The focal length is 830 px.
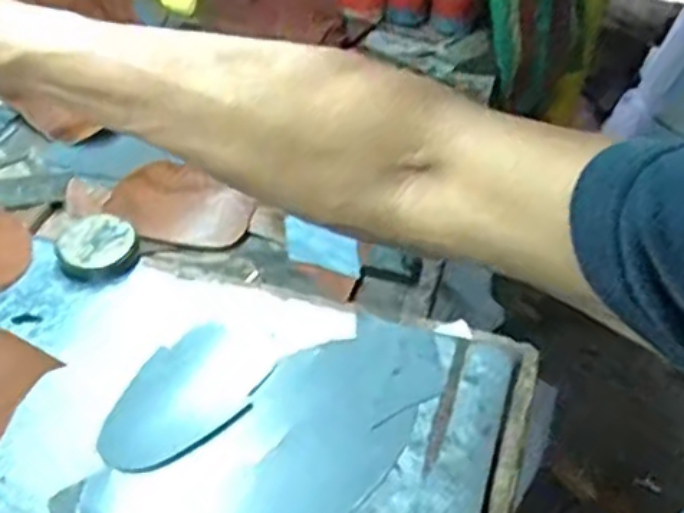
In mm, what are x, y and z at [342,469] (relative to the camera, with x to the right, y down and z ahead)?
(1, 170, 673)

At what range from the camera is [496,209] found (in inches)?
13.18

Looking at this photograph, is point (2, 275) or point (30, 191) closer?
point (2, 275)

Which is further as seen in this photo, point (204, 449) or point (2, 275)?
point (2, 275)

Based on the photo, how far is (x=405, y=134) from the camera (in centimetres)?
37.1

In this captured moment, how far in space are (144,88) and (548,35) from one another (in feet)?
3.74

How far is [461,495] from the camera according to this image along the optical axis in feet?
2.13

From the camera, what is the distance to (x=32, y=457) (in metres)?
0.68

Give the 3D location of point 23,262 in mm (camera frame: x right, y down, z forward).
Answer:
(-318, 5, 836)

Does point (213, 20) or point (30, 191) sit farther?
point (213, 20)

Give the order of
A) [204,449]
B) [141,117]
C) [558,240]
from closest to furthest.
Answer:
[558,240], [141,117], [204,449]

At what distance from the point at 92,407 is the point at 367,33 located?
799 millimetres

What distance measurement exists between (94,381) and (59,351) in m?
0.05

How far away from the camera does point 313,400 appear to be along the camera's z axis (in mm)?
717

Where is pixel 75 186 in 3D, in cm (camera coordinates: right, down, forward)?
(-30.4, -8.1, 94.9)

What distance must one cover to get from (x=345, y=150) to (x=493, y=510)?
0.39m

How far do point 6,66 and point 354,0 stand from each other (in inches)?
37.38

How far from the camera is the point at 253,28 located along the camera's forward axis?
128.7 cm

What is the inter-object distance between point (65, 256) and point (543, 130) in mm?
597

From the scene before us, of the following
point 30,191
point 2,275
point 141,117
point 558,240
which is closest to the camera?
point 558,240

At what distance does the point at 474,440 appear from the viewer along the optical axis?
691mm

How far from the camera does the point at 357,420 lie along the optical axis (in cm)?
70.6

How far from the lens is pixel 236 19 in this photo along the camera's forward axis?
1.30m
